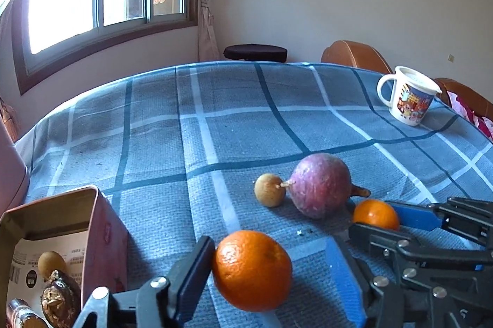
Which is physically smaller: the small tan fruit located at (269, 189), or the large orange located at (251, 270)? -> The small tan fruit.
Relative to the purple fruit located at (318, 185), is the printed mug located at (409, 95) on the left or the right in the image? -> Right.
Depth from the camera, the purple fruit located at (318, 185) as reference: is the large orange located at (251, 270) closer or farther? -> Closer.
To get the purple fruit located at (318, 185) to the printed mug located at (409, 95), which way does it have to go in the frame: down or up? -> Up.
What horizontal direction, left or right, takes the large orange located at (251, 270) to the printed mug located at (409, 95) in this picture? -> Right.
